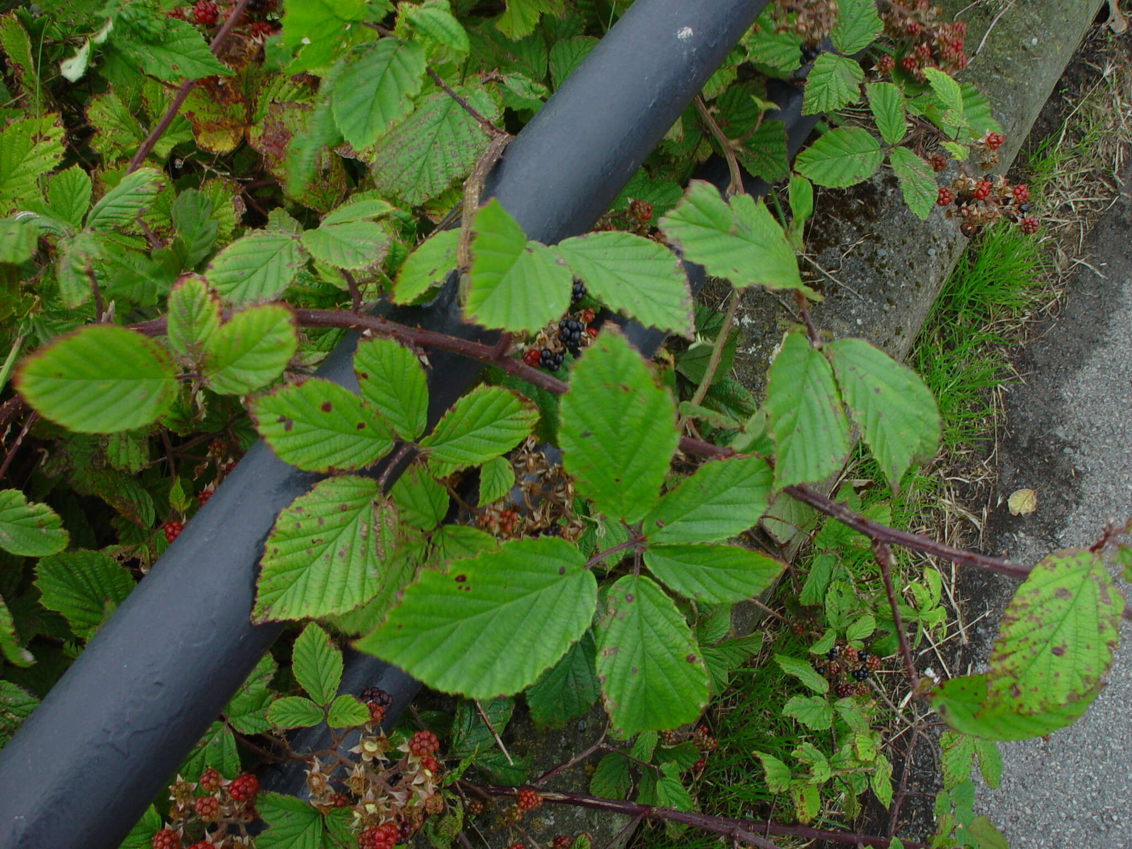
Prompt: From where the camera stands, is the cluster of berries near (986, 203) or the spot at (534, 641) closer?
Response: Should be the spot at (534, 641).

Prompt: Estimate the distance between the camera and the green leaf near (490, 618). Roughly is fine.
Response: 35 cm, roughly.

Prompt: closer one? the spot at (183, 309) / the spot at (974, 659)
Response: the spot at (183, 309)

